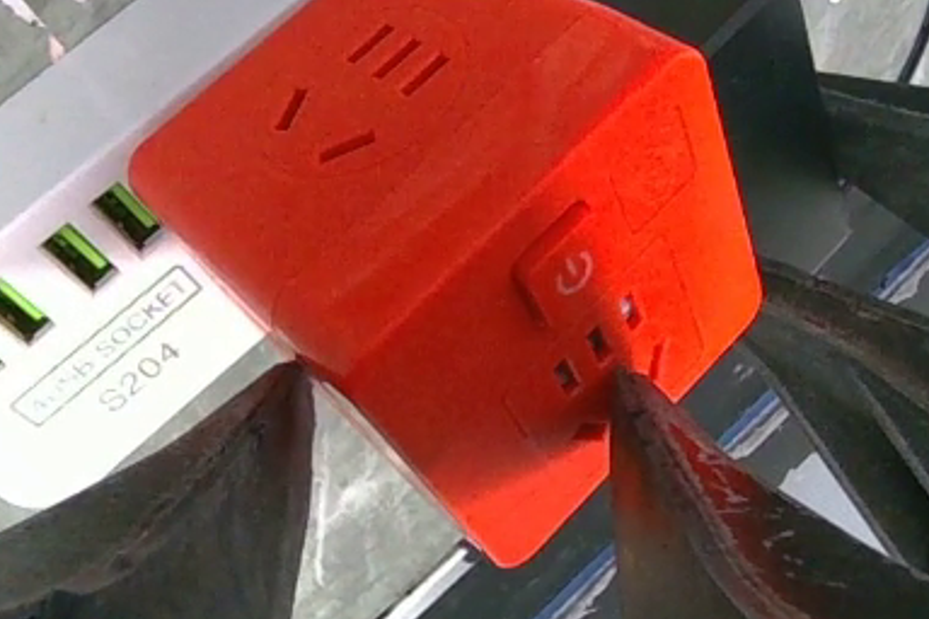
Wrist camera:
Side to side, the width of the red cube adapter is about 8 cm.
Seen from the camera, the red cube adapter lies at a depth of 13 cm.
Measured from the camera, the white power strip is 16 cm away.
